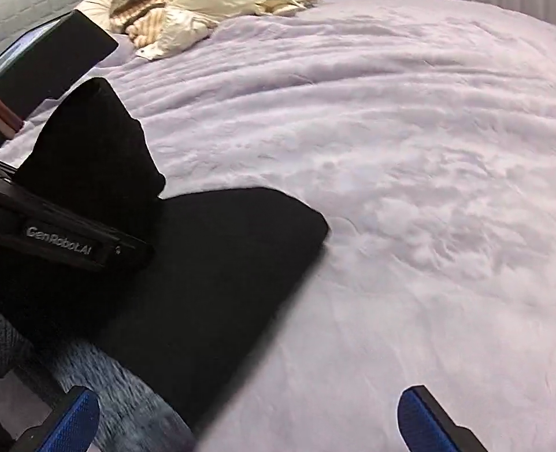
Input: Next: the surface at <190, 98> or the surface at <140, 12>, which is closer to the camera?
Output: The surface at <190, 98>.
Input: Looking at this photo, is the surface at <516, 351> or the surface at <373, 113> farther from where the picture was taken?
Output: The surface at <373, 113>.
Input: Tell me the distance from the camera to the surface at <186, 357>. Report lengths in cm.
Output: 15.7 cm.
